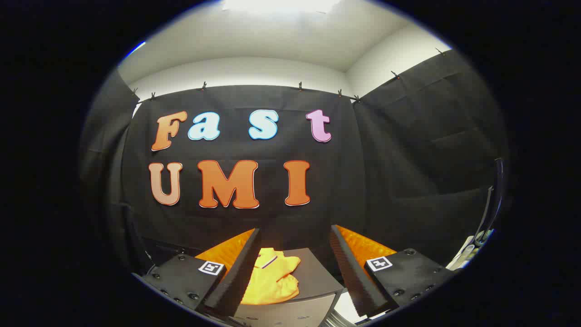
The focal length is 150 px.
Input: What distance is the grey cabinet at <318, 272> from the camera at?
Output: 33.9 cm from the camera.
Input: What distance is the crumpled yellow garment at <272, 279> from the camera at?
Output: 29.7 cm from the camera.
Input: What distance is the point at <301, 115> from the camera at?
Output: 109.8 cm from the camera.
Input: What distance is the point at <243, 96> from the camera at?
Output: 104.6 cm from the camera.
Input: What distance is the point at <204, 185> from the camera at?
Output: 79.9 cm from the camera.
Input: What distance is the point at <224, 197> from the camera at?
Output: 81.6 cm from the camera.
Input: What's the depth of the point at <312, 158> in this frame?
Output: I'd say 102.5 cm.
